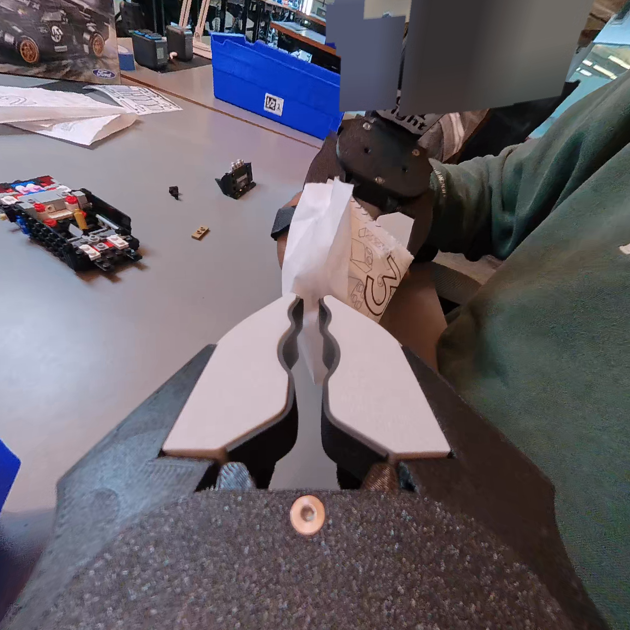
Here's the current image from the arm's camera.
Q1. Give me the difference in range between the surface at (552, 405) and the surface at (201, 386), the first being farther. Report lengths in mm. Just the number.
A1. 101

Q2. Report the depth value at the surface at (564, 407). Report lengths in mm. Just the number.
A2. 173

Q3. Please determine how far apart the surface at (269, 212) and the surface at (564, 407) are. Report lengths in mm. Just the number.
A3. 352

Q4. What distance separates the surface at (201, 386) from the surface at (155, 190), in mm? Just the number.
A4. 343

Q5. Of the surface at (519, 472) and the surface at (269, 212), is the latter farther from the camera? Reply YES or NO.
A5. YES

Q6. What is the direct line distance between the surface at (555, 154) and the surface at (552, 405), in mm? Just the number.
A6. 260

